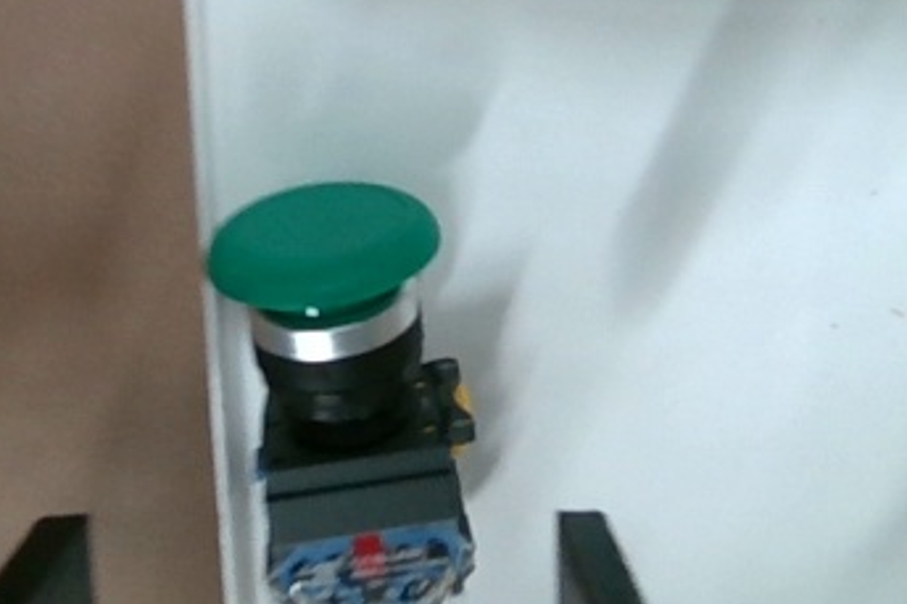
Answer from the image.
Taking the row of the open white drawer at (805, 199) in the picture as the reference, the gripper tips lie below it.
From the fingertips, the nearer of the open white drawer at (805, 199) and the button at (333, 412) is the button.
